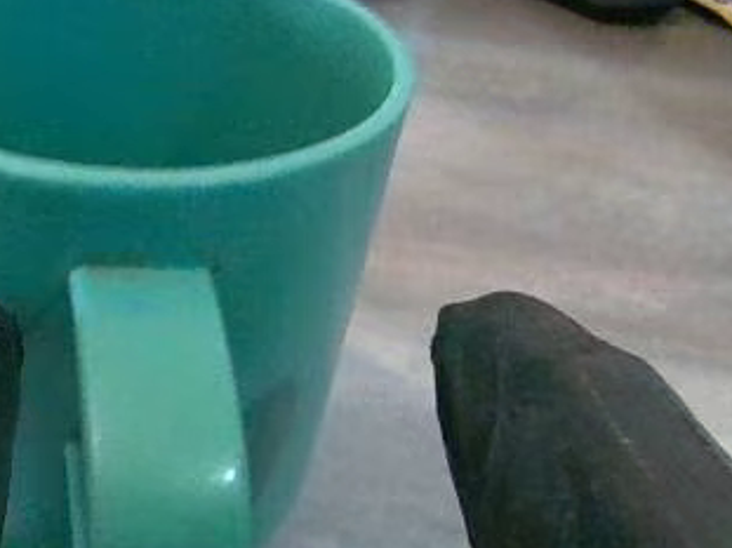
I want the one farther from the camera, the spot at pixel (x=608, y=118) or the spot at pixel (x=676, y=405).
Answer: The spot at pixel (x=608, y=118)
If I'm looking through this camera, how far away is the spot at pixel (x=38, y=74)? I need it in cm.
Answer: 15.6 cm
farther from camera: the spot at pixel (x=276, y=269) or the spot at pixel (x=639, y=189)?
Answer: The spot at pixel (x=639, y=189)
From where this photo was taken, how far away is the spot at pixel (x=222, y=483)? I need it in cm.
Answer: 8.1 cm
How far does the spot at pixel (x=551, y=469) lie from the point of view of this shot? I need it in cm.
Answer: 7.3 cm
